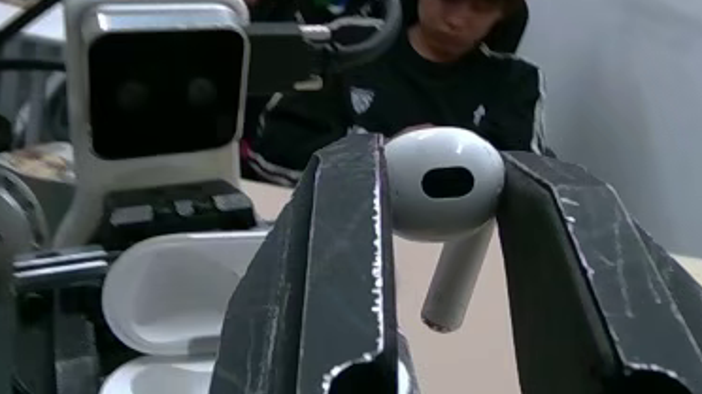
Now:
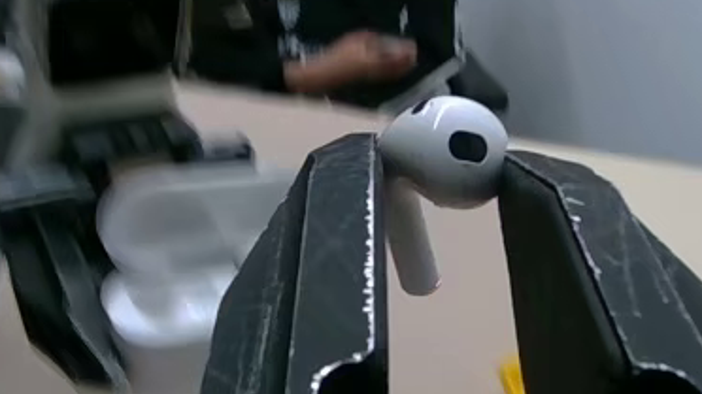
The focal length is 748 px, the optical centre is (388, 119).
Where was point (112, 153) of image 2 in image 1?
moved
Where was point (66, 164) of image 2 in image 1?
moved
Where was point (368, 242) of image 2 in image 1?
on the gripper
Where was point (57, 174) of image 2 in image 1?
moved
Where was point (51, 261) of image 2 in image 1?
moved
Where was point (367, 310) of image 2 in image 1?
on the gripper
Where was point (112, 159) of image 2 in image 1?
moved
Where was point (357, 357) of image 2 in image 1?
on the gripper
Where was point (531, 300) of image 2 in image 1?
on the gripper
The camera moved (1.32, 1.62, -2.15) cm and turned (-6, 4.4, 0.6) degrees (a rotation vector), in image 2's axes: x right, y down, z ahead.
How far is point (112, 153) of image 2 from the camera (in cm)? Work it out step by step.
Same point in image 1: it moved, so can't triangulate
Estimated depth ≈ 21.6 cm
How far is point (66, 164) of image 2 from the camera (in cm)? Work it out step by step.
Same point in image 1: it moved, so can't triangulate
Estimated depth ≈ 22.0 cm
